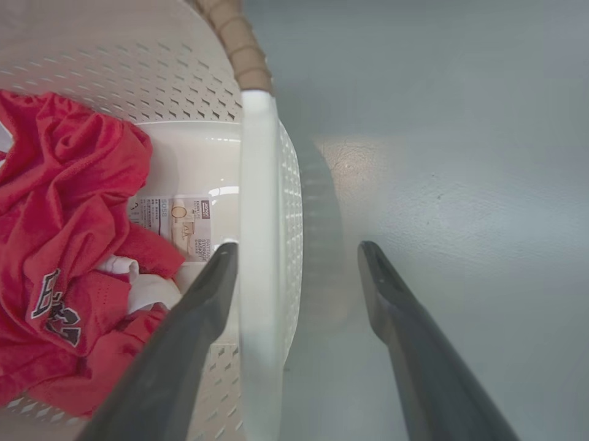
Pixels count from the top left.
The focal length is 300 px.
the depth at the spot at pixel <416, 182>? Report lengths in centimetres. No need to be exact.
21 cm
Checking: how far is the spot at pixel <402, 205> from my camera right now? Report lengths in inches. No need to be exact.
8 in
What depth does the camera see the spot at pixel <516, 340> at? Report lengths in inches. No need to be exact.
8 in
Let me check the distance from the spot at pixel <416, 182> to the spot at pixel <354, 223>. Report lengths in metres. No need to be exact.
0.05 m
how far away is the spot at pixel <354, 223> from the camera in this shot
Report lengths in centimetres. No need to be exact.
22 cm
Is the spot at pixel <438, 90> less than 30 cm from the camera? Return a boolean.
true
